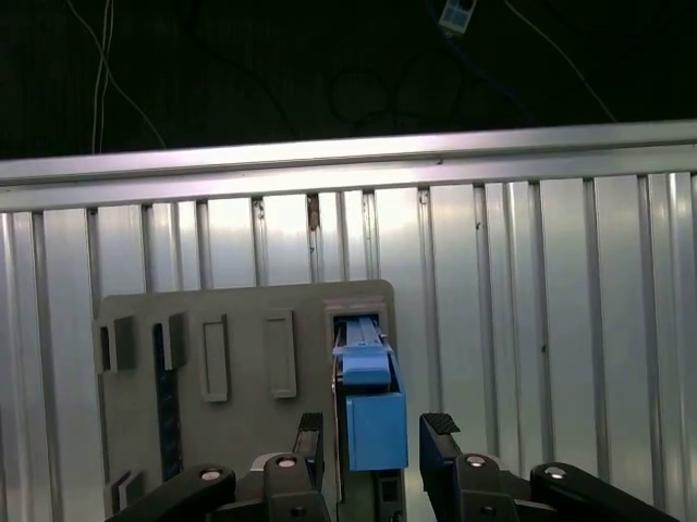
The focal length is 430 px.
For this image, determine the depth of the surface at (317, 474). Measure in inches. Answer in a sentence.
The distance from the camera to the surface at (317, 474) is 4.9 inches.
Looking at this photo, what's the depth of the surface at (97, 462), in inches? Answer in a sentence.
The surface at (97, 462) sits 12.2 inches from the camera.
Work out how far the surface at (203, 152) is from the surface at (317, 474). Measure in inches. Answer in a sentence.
The segment joining the surface at (203, 152) and the surface at (317, 474) has a length of 9.8 inches.
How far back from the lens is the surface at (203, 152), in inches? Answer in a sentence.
The distance from the camera to the surface at (203, 152) is 12.1 inches.
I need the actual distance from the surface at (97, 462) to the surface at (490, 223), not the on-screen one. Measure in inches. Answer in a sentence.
A straight line from the surface at (97, 462) to the surface at (490, 223) would be 13.2 inches long.
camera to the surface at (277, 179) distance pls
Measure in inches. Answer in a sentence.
Relative to the camera, the surface at (277, 179) sits at a depth of 12.2 inches.
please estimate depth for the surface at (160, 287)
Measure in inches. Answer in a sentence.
The camera is separated from the surface at (160, 287) by 12.2 inches.
